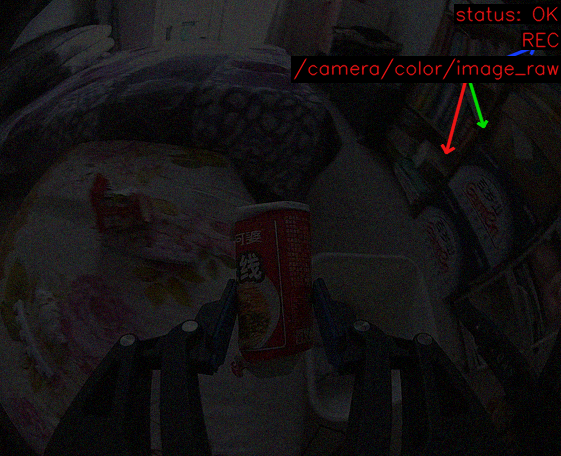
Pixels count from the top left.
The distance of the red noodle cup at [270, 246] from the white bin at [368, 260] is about 24.1 cm.
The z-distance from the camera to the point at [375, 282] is 35.0 cm.
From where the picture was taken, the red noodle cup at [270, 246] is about 11.0 cm away.
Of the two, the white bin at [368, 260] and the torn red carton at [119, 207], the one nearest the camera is the torn red carton.
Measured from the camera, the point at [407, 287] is 31.9 cm away.
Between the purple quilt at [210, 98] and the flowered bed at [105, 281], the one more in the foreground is the flowered bed.
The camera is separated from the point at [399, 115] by 85.6 cm.
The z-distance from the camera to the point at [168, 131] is 38.1 cm.
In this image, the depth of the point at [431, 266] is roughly 66.4 cm.
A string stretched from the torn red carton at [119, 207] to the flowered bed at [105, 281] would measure 9.5 cm.
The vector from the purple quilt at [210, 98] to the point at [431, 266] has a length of 88.5 cm.
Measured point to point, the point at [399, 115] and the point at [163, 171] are 109.6 cm apart.
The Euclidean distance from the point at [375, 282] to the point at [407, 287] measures 6.2 cm.
